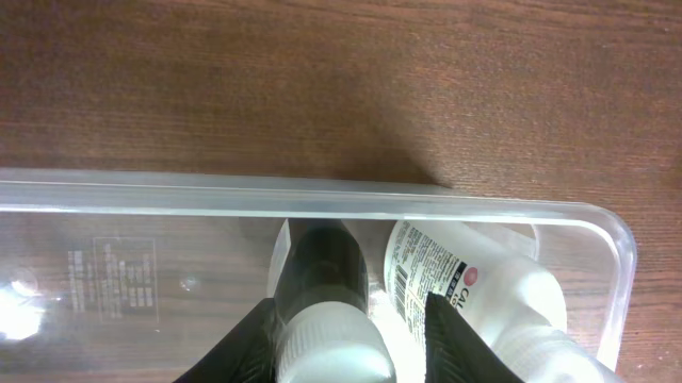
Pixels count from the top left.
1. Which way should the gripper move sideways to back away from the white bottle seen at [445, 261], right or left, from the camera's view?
left
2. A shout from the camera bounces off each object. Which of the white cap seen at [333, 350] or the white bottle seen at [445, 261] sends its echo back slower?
the white bottle
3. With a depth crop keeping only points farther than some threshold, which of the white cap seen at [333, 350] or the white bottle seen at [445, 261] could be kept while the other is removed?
the white bottle
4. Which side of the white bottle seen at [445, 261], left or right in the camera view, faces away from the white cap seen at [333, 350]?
right
